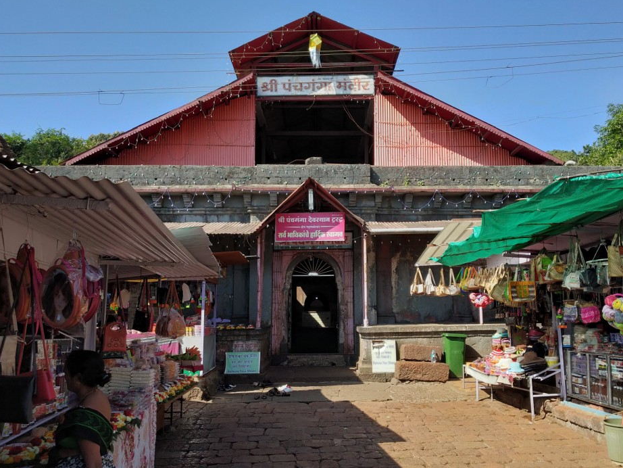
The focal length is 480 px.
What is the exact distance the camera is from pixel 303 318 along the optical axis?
2158 cm

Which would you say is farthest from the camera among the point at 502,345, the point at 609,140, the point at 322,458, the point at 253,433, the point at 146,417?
the point at 609,140

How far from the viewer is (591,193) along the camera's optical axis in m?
4.79

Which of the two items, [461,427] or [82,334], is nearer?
[82,334]

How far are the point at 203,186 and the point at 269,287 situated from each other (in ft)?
11.5

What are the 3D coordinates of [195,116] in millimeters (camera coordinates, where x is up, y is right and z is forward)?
(3786, -3741, 15494)

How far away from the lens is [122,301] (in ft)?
28.8

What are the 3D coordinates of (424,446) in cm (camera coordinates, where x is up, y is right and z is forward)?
(-296, 158, 658)

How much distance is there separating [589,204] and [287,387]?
7.33 meters

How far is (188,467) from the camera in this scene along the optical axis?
227 inches

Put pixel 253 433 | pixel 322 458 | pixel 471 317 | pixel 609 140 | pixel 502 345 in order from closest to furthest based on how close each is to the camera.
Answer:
pixel 322 458 → pixel 253 433 → pixel 502 345 → pixel 471 317 → pixel 609 140

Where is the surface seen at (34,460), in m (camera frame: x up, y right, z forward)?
(-1.60, -1.96, 3.37)

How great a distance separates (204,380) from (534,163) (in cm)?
1229

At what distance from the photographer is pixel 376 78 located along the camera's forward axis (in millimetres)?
15521

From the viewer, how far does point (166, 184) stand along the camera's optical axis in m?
14.2

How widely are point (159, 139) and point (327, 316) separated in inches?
417

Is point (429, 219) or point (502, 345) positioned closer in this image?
point (502, 345)

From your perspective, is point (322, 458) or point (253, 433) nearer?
point (322, 458)

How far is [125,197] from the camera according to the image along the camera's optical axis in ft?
10.8

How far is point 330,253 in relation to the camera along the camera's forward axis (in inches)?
550

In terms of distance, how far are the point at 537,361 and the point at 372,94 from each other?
392 inches

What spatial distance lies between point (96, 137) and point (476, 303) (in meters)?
34.3

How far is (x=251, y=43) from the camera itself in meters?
15.4
